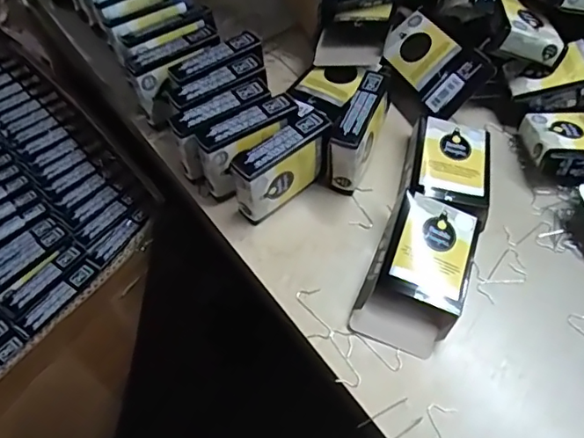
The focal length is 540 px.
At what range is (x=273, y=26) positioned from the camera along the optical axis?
0.49 m

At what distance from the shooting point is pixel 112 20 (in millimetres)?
418

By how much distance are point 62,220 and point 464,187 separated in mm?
322

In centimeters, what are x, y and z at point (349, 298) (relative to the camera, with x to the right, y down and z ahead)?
(3.8, 5.2, 35.3)

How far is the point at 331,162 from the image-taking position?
0.38 meters

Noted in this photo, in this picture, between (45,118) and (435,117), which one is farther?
(45,118)

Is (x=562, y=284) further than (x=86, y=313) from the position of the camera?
No

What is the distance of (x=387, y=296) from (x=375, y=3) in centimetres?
24.5

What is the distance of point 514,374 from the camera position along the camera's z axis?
330 millimetres

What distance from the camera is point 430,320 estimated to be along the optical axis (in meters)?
0.34

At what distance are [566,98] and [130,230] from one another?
1.179ft

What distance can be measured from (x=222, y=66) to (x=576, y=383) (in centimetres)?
31.4

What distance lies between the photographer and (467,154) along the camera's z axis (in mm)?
392

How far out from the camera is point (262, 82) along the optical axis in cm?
38.2

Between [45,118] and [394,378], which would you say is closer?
[394,378]

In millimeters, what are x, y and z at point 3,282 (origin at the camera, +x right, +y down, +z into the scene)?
(-221, 49, 415)

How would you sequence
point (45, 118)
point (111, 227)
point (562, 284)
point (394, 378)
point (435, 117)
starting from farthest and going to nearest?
point (45, 118) → point (111, 227) → point (435, 117) → point (562, 284) → point (394, 378)

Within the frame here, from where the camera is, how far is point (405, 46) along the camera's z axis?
440mm

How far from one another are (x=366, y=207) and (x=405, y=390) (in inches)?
5.24

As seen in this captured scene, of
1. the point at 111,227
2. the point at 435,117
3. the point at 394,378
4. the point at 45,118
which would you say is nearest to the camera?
the point at 394,378

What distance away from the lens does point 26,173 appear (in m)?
0.49

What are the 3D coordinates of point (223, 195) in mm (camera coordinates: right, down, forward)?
(-49, -17, 389)

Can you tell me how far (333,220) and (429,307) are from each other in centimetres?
9.2
